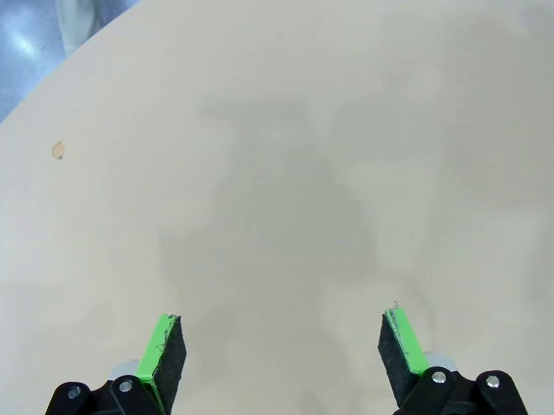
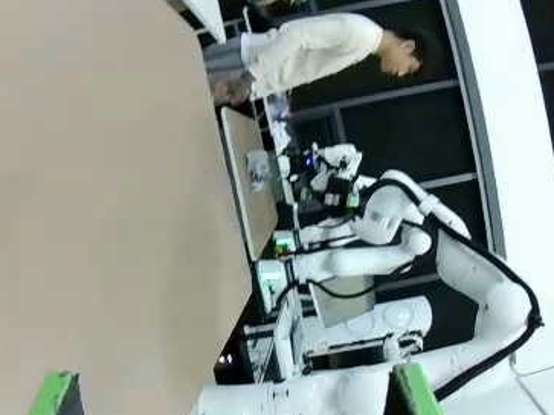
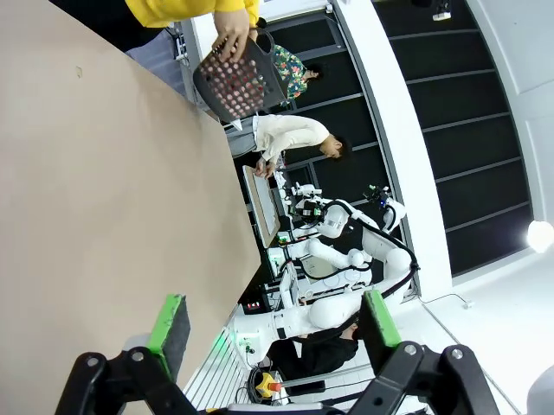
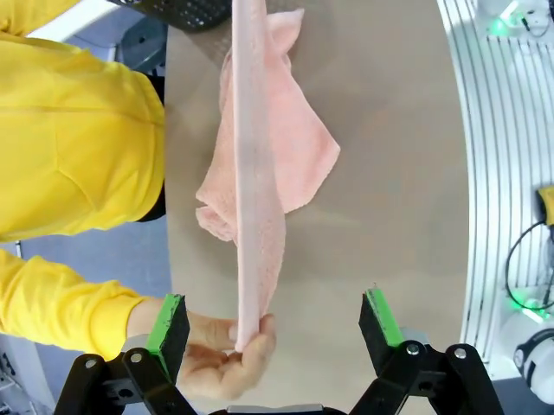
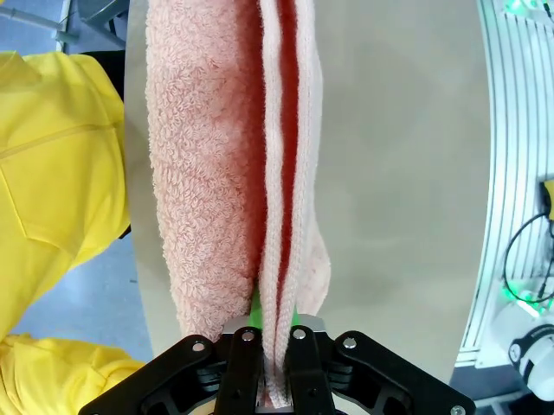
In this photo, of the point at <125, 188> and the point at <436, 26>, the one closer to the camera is the point at <436, 26>.
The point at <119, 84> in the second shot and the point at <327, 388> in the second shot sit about seven hundred twenty-six millimetres from each other.
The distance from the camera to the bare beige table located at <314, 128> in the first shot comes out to two hundred sixty-eight millimetres.
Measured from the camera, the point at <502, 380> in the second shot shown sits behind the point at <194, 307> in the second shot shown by three thousand five hundred ninety-seven millimetres.
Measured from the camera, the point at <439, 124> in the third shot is four thousand two hundred thirty-four millimetres away.
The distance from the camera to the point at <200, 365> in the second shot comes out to seven hundred three millimetres.
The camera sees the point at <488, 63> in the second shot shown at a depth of four thousand two hundred twenty-two millimetres.
